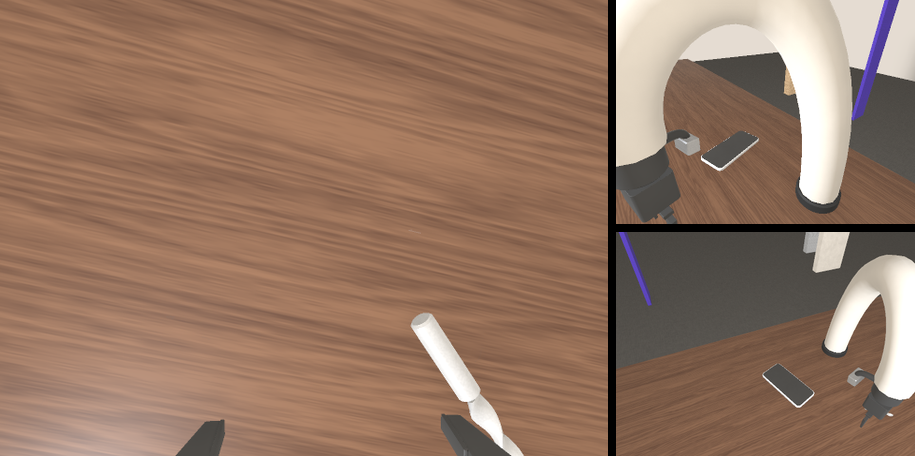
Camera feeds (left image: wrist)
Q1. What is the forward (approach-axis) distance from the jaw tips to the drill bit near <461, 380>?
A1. 14 mm.

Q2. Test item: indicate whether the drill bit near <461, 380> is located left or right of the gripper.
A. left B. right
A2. B. right

